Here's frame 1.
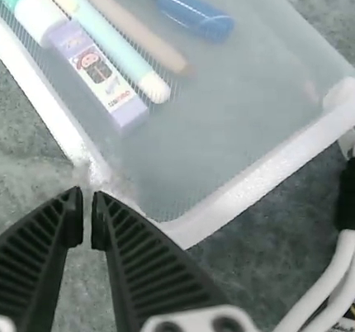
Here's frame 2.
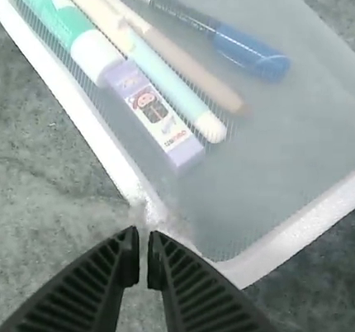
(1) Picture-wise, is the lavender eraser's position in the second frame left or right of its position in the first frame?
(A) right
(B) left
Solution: A
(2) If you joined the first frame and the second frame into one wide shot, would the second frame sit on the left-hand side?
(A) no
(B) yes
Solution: B
